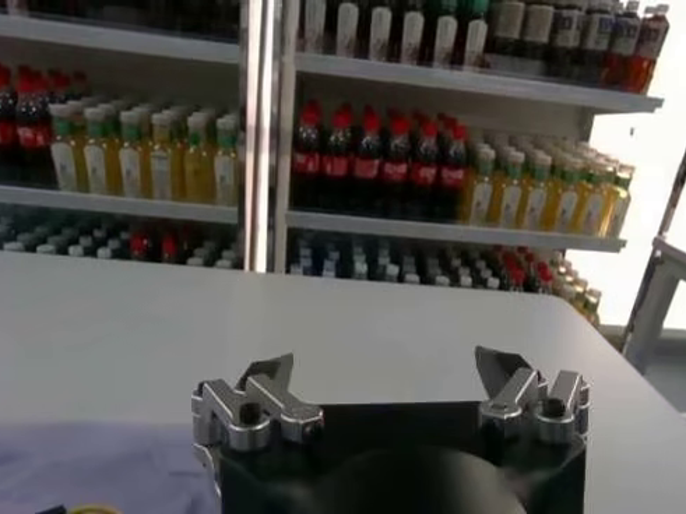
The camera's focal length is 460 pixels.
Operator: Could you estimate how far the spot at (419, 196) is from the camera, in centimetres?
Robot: Around 113.6 centimetres.
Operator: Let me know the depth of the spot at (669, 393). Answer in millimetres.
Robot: 1760 millimetres from the camera.
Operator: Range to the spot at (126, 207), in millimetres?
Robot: 1115 millimetres from the camera.
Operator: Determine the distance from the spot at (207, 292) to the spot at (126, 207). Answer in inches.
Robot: approx 26.5 inches
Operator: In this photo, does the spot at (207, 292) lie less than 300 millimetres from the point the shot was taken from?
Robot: No.
